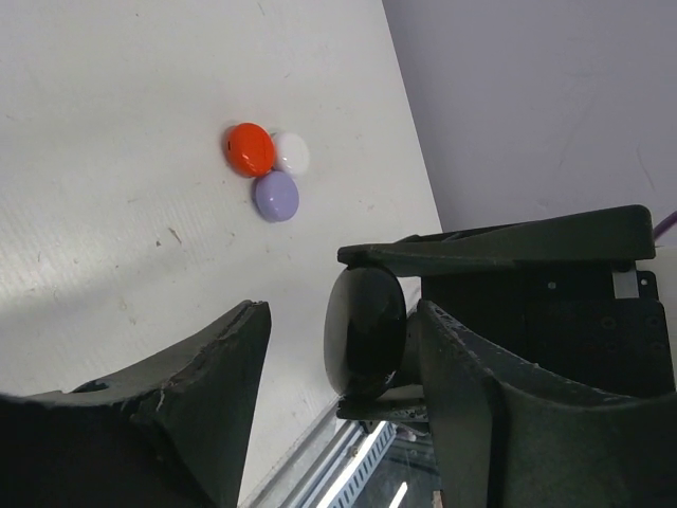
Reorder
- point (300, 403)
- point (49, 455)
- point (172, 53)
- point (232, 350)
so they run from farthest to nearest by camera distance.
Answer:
point (300, 403)
point (172, 53)
point (232, 350)
point (49, 455)

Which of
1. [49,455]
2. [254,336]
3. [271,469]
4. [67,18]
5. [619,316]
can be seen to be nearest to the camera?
[49,455]

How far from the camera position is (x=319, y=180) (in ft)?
1.564

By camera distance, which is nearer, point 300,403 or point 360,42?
point 300,403

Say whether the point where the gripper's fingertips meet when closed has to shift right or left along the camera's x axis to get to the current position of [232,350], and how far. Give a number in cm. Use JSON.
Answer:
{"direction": "left", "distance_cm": 2.7}

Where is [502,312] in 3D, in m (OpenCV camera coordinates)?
(0.076, 0.025, 0.192)

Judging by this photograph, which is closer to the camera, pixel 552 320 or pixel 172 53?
pixel 552 320

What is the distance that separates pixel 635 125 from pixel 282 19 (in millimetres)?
490

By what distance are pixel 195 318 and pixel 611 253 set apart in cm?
28.8

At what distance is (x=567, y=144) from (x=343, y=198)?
0.368 metres

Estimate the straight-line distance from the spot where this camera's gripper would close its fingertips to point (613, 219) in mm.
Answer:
114

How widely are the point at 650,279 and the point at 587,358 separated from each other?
0.044 m

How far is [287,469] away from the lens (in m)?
0.400

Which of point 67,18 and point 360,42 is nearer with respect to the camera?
point 67,18

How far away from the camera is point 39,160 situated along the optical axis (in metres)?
0.258

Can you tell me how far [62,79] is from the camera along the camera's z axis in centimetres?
27.3

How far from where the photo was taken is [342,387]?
13.9cm

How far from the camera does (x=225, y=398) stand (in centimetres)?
10.0

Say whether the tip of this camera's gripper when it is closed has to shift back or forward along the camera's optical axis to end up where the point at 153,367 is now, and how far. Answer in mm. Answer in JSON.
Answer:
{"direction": "back", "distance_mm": 65}

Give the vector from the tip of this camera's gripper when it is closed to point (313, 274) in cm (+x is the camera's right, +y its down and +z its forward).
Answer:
(-2.8, 0.0, 30.5)

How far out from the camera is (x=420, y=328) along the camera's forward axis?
136 millimetres

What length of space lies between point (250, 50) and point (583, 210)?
1.766ft

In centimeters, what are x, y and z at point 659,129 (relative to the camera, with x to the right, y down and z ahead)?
(43.2, -17.3, 55.3)

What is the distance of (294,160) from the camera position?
41.6 cm

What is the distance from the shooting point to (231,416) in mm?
105

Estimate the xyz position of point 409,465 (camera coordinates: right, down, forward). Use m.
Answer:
(0.101, 0.293, 0.584)

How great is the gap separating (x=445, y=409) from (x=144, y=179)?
288 mm
